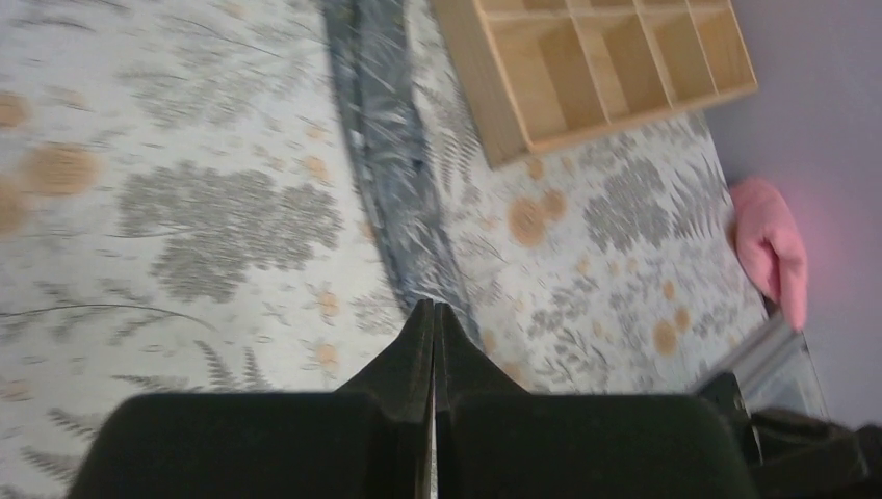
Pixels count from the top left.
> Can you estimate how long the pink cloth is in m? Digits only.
0.211
